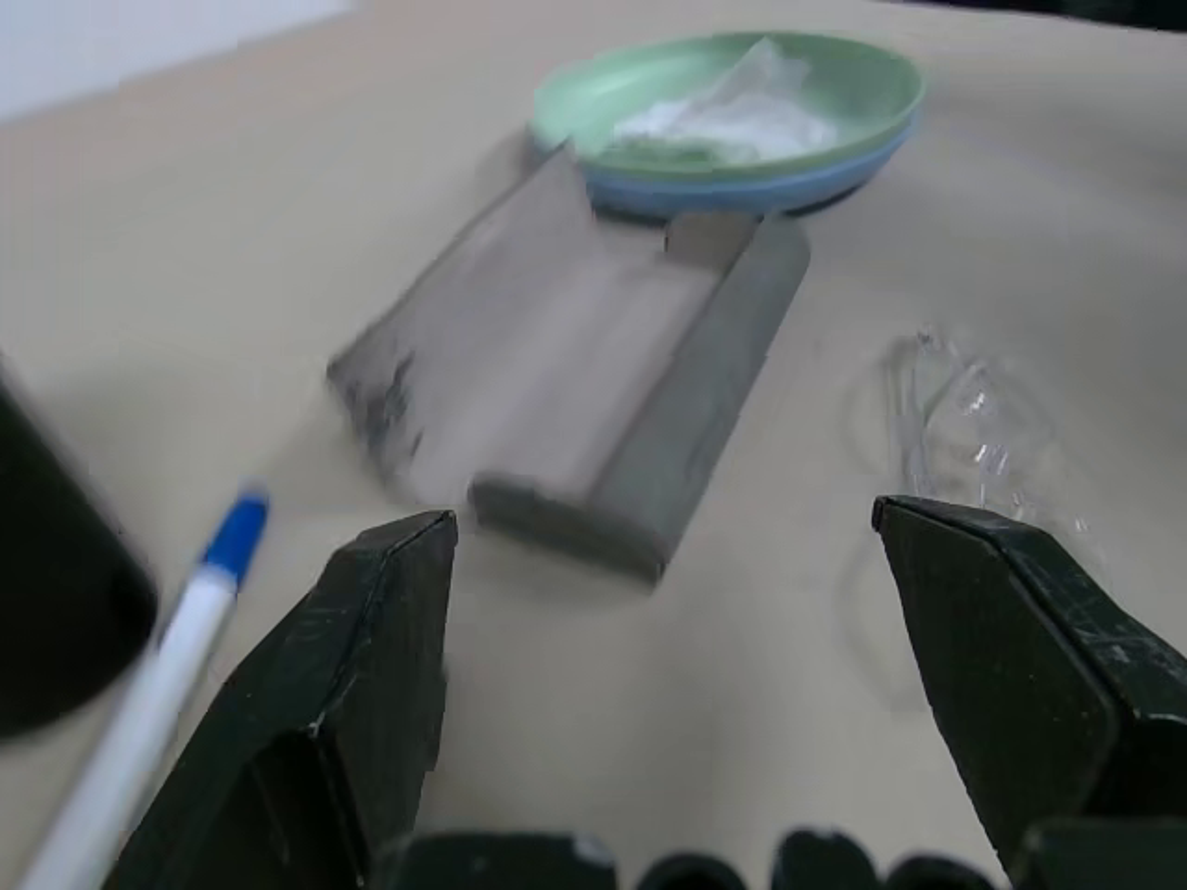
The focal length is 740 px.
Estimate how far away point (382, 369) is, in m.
0.186
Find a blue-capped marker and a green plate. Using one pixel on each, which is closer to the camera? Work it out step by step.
Blue-capped marker: at (80, 848), depth ≈ 13.4 cm
Green plate: at (863, 88), depth ≈ 35.7 cm
Compare the depths: 13.4 < 35.7
Answer: blue-capped marker
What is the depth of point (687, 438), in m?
0.181
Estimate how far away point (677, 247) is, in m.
0.274
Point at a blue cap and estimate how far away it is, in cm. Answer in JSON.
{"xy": [236, 538], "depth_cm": 19.0}
